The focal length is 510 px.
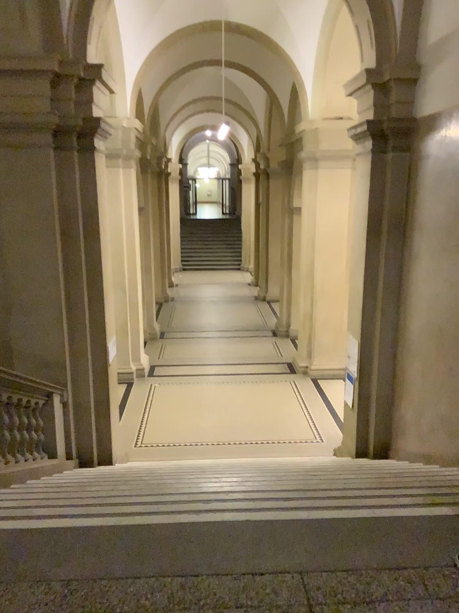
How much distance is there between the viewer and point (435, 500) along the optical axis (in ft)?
7.62

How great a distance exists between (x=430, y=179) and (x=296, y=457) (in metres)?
2.94

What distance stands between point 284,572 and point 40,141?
4.42 m

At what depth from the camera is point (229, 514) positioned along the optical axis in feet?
6.74

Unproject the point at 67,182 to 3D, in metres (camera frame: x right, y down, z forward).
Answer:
(-1.59, -1.16, 4.97)

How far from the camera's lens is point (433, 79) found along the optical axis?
14.9 ft

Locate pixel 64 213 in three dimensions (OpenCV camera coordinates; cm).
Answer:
(-161, -85, 497)

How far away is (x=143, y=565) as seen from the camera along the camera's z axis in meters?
1.78

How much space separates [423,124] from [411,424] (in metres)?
2.86

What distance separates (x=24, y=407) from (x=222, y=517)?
273cm

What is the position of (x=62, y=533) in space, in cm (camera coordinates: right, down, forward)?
(-65, 91, 196)

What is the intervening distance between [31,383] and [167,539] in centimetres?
271

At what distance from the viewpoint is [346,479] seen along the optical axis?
300cm

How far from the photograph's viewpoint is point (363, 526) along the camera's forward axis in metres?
1.98

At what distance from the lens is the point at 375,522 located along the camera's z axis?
2.00 m

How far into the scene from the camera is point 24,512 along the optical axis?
2.09m

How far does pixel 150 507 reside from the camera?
2.10 metres
